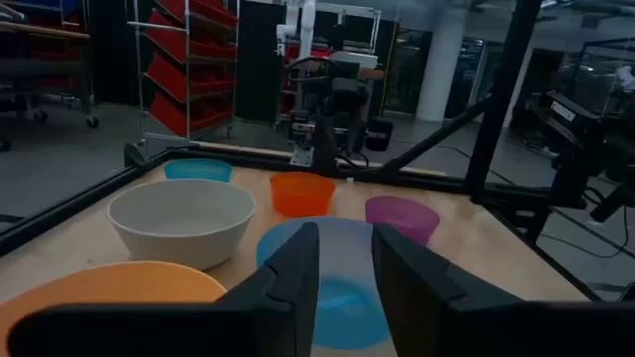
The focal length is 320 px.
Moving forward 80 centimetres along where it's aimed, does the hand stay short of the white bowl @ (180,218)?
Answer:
nope
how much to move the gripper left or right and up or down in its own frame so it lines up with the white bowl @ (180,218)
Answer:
left 21.8 centimetres / down 15.8 centimetres
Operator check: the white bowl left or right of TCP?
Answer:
left
